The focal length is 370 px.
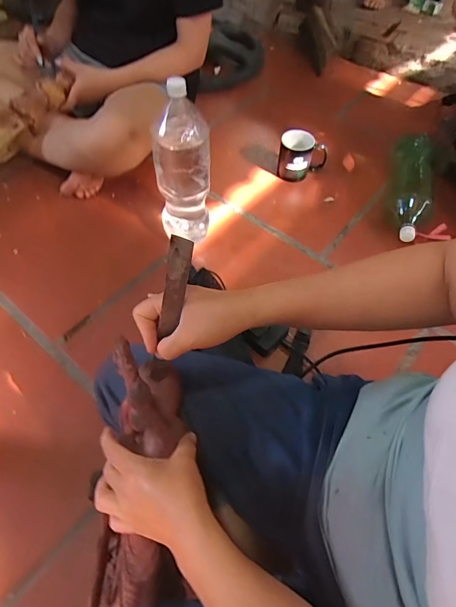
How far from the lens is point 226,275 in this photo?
0.779 meters

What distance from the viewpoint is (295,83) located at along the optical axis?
4.096ft

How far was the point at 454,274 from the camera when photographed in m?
0.330

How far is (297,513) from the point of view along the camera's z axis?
15.68 inches

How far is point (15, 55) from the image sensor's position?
2.891ft

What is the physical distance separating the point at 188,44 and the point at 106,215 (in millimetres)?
459

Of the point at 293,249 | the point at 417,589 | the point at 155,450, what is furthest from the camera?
the point at 293,249

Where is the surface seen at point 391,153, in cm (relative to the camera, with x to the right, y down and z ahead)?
(38.8, -35.5, 87.7)

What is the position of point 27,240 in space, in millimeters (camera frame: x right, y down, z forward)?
(-446, -140, 826)

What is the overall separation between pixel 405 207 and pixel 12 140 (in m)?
0.904

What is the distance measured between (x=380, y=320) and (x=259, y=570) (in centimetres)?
23.9

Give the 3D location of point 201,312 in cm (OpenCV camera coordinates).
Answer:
(-2.5, 0.8, 34.3)

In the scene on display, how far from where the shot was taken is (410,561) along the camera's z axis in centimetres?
26.4

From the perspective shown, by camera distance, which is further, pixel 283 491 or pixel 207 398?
pixel 207 398

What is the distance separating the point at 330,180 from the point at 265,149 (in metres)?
0.243

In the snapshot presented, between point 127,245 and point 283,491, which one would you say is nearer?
point 283,491

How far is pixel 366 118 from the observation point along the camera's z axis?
3.415 ft

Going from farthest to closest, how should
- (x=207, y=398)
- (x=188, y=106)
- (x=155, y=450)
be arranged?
(x=188, y=106), (x=207, y=398), (x=155, y=450)

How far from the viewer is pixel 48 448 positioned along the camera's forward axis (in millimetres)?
609

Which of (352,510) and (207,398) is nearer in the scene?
(352,510)

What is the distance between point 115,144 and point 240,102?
549 mm

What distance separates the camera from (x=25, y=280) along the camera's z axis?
2.580 feet

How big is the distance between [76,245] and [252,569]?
74.0 centimetres
